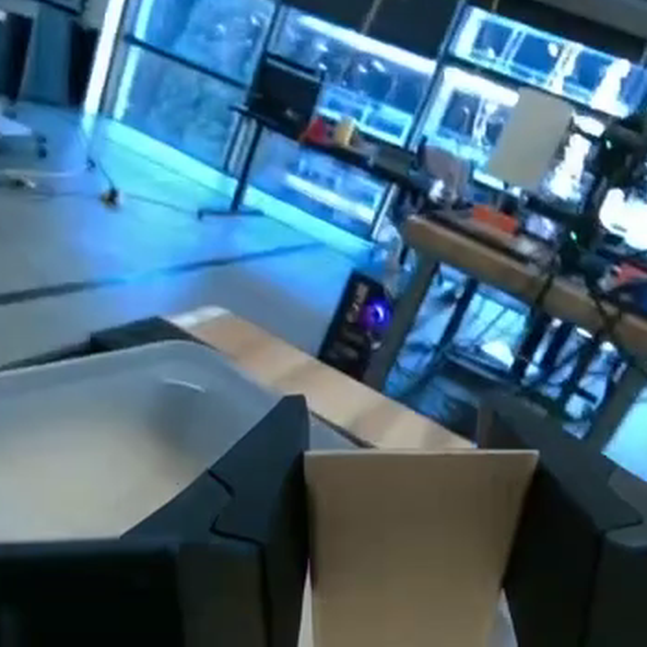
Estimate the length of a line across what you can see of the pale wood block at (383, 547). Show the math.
Physical span ≈ 2.8 cm
Edges: (310, 547), (511, 547)
Apparent span = 511 - 310 = 201 px
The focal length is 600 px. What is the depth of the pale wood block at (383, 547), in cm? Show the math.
Depth = focal length × physical span / apparent span = 600 × 2.8 / 201 = 8.4 cm
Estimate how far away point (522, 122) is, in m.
1.671
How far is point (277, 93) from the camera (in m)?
3.911
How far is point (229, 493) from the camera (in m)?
0.069
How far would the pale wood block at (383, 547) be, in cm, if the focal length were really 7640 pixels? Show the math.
Depth = focal length × physical span / apparent span = 7640 × 2.8 / 201 = 106.4 cm
